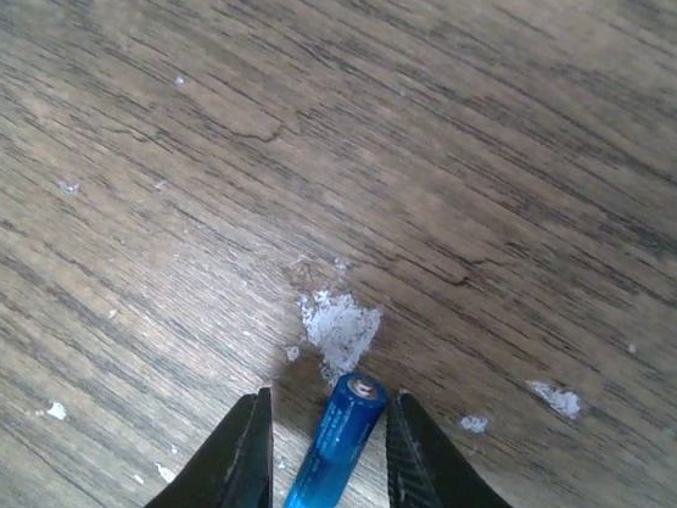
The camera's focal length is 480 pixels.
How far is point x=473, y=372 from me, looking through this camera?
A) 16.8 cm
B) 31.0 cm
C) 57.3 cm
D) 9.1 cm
D
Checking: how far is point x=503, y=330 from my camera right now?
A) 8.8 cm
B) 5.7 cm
A
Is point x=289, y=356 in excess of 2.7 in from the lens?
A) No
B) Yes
B
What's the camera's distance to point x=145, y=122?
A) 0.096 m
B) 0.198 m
A
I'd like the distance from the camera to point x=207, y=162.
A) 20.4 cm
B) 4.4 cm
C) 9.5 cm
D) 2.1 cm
C
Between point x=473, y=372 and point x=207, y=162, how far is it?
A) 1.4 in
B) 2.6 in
B
